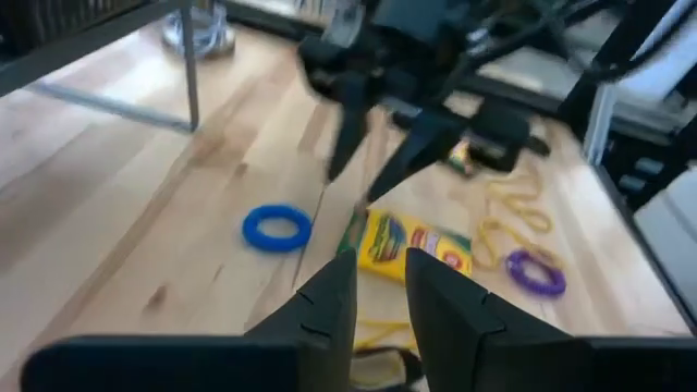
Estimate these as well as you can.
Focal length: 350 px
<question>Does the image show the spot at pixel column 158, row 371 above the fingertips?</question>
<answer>No.</answer>
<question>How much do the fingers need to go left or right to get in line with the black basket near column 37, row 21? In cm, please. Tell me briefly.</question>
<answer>My estimate is 15.9 cm left.</answer>
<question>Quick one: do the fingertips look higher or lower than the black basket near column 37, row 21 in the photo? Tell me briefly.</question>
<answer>In the photo, the fingertips appear lower than the black basket near column 37, row 21.</answer>
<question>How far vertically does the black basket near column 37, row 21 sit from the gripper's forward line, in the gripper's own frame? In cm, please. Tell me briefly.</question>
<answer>Just 7.8 cm up.</answer>
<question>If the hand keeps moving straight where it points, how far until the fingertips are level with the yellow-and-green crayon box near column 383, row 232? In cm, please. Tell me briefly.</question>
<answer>Around 18.5 cm forward.</answer>
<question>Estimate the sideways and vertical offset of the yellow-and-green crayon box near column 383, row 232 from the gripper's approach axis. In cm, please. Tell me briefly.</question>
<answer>You'd move 1.8 cm right and 7.7 cm down.</answer>
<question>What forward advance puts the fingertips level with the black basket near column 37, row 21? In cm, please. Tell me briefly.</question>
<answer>8.8 cm forward.</answer>
